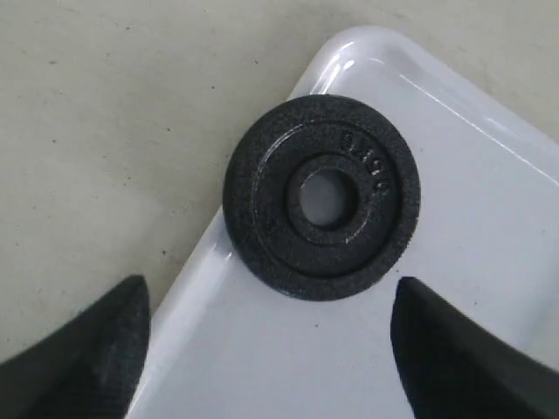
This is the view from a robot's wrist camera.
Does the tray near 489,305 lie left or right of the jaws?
right

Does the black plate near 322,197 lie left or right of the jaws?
right

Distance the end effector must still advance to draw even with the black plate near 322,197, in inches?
3.0 inches

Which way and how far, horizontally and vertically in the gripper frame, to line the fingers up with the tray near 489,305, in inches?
right by 4.3 inches; down by 2.3 inches

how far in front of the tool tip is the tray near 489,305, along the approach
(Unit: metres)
0.084 metres

